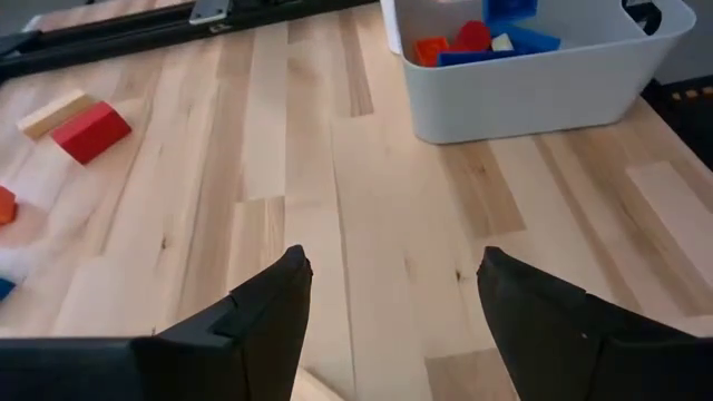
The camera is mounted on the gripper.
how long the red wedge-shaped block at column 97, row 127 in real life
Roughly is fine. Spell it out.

Two inches

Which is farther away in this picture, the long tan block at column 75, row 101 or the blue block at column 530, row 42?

The long tan block

